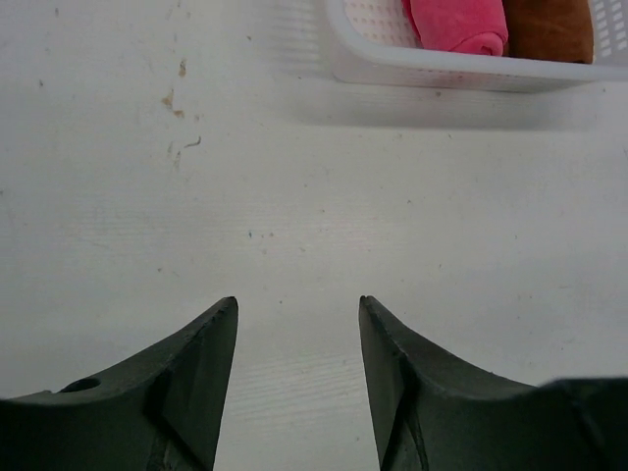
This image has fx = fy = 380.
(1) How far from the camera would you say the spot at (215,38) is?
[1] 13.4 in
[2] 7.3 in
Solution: [1]
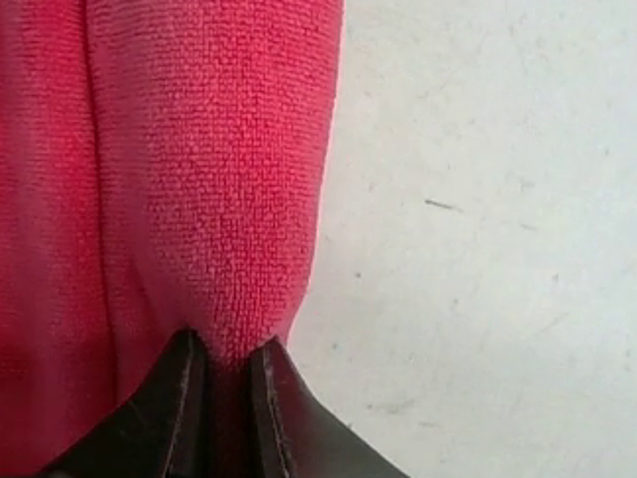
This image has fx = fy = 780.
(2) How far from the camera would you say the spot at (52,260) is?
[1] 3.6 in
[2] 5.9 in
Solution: [2]
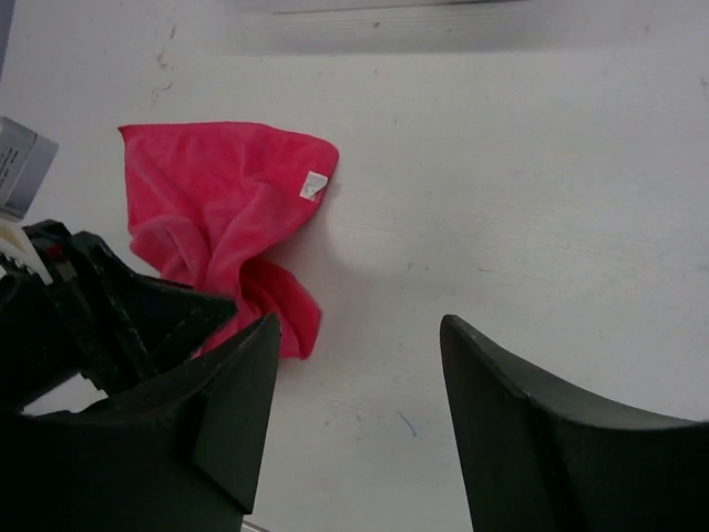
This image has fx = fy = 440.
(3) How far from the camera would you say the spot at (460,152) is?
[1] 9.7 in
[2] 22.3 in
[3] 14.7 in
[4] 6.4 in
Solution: [3]
